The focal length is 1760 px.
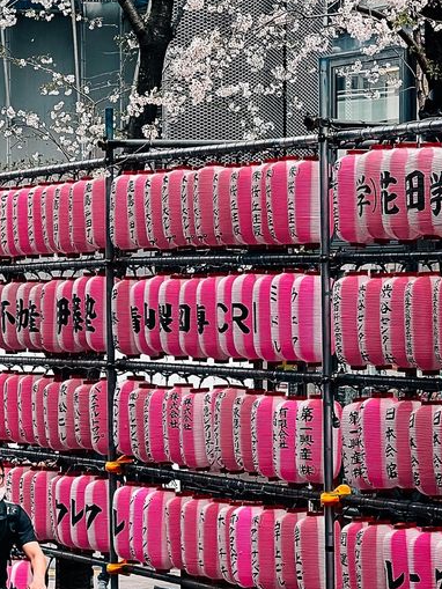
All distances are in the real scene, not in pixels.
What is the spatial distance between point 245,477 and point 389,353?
2.98 m

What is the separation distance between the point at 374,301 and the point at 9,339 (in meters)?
4.70

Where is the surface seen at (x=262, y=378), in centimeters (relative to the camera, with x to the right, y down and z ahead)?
(27, 56, 1170)

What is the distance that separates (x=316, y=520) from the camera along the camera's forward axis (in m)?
11.1

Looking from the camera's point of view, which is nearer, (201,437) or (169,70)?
(201,437)

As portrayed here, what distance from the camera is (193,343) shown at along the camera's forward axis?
12.2 meters

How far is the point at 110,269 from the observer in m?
13.1

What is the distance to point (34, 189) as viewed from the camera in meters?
14.1

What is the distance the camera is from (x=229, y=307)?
11826mm

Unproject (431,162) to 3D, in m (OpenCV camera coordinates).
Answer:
(1.21, -0.76, 10.25)

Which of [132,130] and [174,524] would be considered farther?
[132,130]

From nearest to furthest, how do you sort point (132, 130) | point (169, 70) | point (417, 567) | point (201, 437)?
point (417, 567) < point (201, 437) < point (132, 130) < point (169, 70)

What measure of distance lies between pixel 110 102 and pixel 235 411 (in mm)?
20267

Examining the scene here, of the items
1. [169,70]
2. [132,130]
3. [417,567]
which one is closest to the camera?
[417,567]

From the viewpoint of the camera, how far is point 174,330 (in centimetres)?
1234

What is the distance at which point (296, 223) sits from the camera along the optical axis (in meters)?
11.2

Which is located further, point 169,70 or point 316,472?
point 169,70

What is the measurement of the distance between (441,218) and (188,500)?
3204 mm

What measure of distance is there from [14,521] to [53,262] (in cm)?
377

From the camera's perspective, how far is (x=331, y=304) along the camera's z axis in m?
11.0

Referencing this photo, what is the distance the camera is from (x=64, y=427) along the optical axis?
13614 mm

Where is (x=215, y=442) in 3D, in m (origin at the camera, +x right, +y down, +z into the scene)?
(-0.04, 1.01, 11.99)

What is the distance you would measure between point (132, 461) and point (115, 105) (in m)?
20.3
